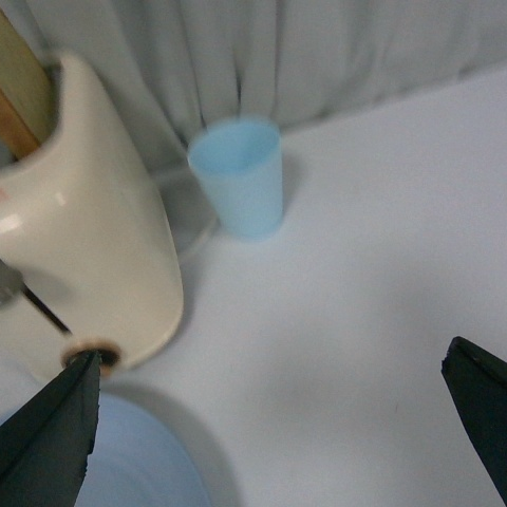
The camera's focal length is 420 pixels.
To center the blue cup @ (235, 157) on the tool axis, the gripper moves 1 centimetre right and 6 centimetres down.
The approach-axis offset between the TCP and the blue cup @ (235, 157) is 34 centimetres.
